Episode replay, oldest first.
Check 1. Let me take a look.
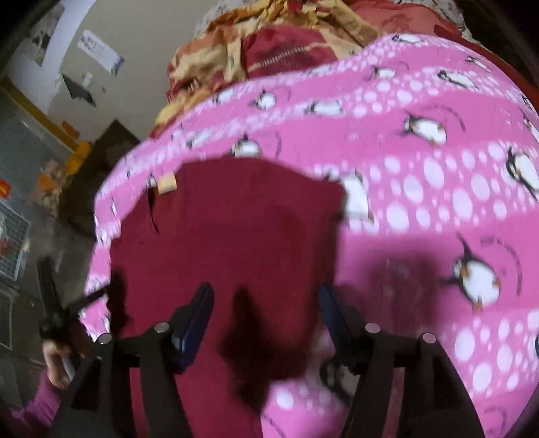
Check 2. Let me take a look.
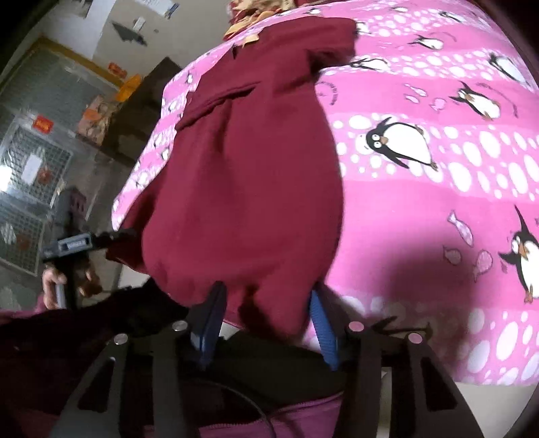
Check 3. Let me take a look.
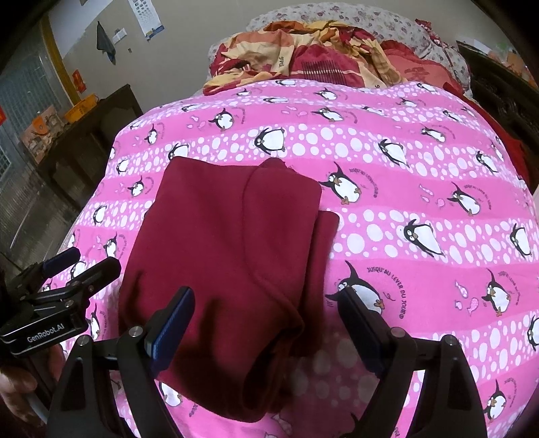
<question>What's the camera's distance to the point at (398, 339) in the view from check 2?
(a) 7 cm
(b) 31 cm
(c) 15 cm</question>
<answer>(a)</answer>
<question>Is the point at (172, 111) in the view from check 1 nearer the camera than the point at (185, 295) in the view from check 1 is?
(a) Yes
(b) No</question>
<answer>(b)</answer>
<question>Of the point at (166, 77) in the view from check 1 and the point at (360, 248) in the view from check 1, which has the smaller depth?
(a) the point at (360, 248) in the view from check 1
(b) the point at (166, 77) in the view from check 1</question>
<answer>(a)</answer>
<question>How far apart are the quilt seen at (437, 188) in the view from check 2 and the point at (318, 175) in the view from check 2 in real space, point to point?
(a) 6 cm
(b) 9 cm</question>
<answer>(b)</answer>
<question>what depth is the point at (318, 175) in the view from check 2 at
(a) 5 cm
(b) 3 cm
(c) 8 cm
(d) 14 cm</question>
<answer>(d)</answer>
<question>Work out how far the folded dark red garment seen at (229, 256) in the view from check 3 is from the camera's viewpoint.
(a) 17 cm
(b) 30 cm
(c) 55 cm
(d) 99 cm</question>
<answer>(a)</answer>
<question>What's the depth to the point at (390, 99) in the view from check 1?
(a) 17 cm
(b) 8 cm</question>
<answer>(a)</answer>
